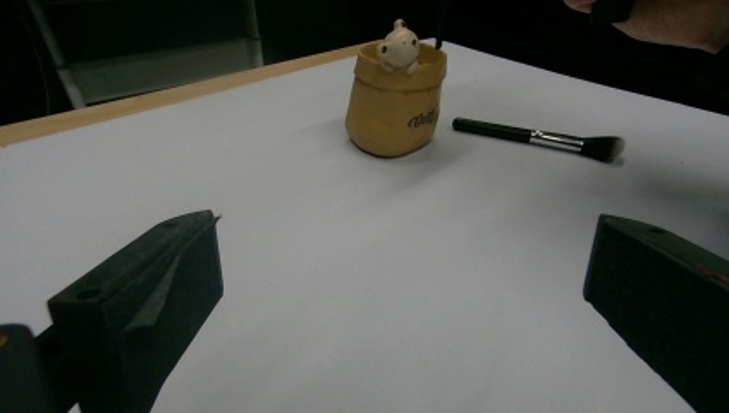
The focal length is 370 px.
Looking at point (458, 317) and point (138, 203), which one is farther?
point (138, 203)

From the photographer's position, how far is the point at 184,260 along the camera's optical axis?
74 mm

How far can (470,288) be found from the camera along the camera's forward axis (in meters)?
0.214

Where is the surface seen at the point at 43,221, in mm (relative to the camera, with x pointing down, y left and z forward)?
(9, 209, 240)

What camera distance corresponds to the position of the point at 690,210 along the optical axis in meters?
0.283

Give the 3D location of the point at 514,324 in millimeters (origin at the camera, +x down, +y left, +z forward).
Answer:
(62, -79, 196)

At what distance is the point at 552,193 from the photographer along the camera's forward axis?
29.3 cm

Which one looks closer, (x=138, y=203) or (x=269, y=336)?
(x=269, y=336)

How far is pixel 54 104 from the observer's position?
1.354m

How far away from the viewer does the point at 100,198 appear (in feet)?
0.857

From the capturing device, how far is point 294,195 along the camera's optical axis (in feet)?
0.905

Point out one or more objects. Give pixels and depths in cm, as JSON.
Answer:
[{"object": "little tan pouch-looking holder", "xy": [396, 102], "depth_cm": 29.2}]

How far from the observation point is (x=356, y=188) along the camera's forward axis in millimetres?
286

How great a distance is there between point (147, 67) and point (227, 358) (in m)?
1.691

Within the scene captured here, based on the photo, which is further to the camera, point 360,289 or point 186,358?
point 360,289

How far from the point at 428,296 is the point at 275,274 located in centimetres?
8.8

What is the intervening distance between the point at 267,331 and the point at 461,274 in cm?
11.4

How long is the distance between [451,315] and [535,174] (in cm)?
17.4
